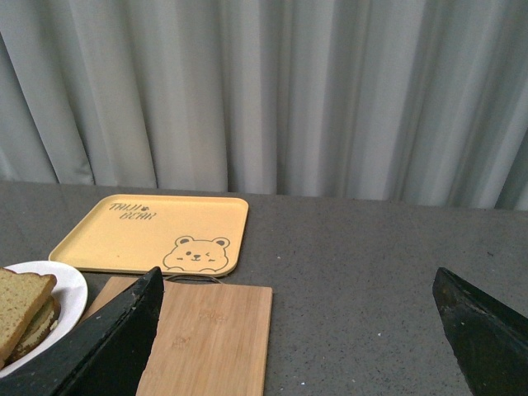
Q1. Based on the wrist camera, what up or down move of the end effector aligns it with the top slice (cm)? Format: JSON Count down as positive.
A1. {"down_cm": 22.9}

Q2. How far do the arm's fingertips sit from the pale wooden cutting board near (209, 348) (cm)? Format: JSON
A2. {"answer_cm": 31.9}

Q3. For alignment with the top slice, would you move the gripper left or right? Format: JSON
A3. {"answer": "left"}

